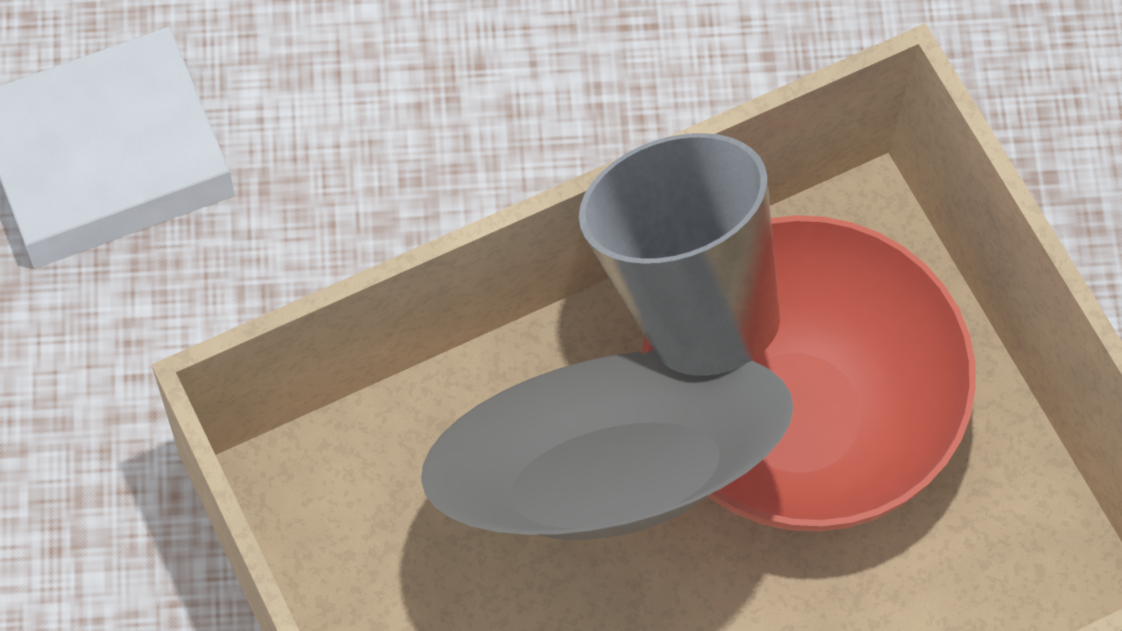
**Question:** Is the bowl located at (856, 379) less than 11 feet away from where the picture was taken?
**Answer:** Yep

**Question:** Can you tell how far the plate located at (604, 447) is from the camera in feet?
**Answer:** 4.3 feet

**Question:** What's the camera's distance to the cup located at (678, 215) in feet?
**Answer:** 4.4 feet

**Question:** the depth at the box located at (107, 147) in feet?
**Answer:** 4.7 feet

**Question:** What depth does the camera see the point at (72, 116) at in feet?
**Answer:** 4.7 feet

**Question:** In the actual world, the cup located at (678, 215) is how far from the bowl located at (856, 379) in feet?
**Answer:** 0.5 feet

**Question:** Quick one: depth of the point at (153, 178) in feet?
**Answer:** 4.6 feet

